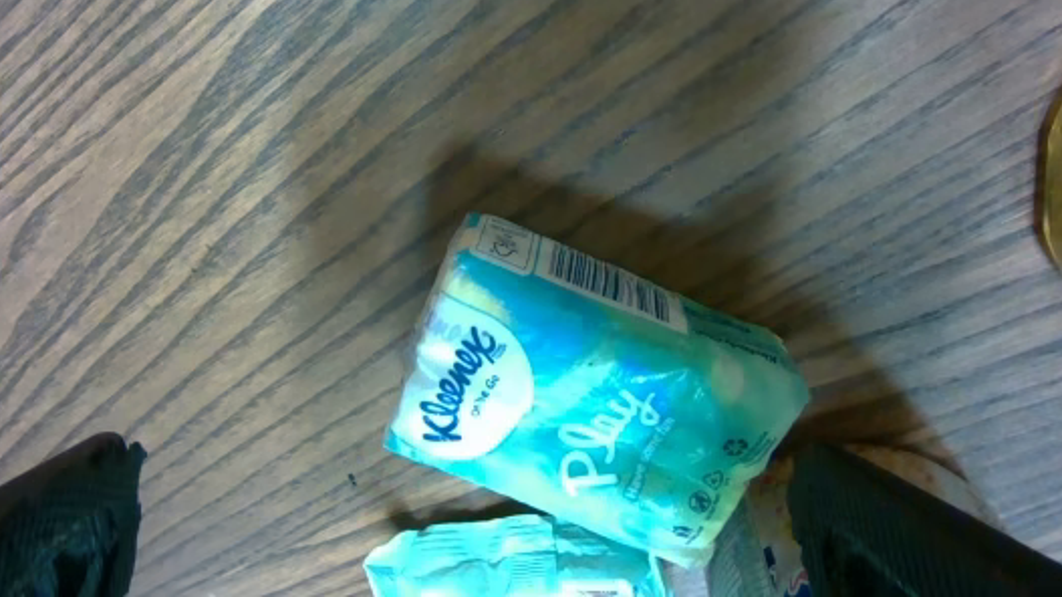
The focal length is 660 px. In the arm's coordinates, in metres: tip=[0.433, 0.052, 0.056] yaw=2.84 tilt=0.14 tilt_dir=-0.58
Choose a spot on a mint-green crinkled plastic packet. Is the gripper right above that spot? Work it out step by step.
Mint-green crinkled plastic packet: pixel (599, 398)
Where the gripper would land: (503, 344)
Offset right in the picture ≈ 0.019 m
Offset up in the picture ≈ -0.010 m
Picture right, in the arm's axes = (cos(yaw), sin(yaw)) = (cos(2.84), sin(2.84)) = (-0.955, 0.297)
Picture up, in the arm's axes = (-sin(yaw), cos(yaw)) = (-0.297, -0.955)
Move = offset right * picture right + offset up * picture up = 0.019 * (-0.955, 0.297) + (-0.010) * (-0.297, -0.955) = (-0.015, 0.015) m
Goal = tip + move = (0.433, 0.052) + (-0.015, 0.015) = (0.418, 0.067) m
Distance to move = sqrt((-0.015)^2 + 0.015^2) = 0.021 m
Lined up (within 0.02 m)? 0.021 >= 0.02, so no
